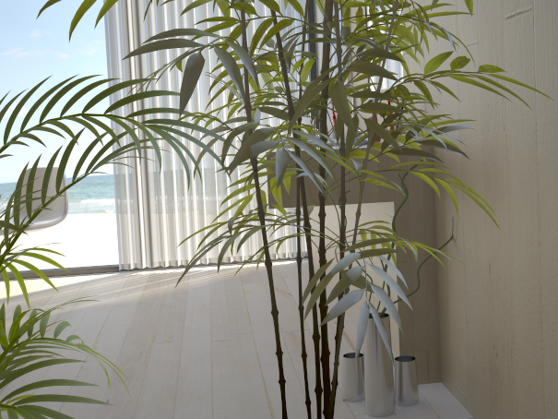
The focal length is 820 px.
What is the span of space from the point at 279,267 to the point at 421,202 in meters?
2.46

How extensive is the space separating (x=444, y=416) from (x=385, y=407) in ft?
0.56

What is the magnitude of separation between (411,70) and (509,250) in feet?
3.33

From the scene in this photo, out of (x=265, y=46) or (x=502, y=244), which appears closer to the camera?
(x=502, y=244)

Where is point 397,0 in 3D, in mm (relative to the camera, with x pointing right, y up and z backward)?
(188, 334, -1282)

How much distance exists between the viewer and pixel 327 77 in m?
1.44

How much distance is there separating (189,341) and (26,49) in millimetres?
12551

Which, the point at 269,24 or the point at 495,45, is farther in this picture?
the point at 495,45

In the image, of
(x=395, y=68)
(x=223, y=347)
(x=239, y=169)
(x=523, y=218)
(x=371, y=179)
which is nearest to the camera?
(x=371, y=179)

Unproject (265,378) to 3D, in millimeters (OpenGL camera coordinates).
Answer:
(-44, -573, -2813)

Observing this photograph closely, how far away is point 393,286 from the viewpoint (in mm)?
1255

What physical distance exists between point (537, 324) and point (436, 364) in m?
0.87

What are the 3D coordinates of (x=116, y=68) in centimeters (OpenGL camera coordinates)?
(-95, 83, -487)

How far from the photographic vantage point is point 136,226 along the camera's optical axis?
5013 millimetres

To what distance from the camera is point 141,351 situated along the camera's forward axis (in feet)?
10.7

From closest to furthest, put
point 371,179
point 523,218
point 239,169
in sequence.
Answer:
point 371,179
point 523,218
point 239,169

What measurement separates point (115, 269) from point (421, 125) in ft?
13.0

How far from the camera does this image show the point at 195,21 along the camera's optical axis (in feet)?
16.2

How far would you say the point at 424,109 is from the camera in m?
2.64

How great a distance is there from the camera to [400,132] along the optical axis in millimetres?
1460

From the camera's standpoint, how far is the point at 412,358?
249 centimetres

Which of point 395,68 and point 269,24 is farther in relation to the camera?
point 395,68

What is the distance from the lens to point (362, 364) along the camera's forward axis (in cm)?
252
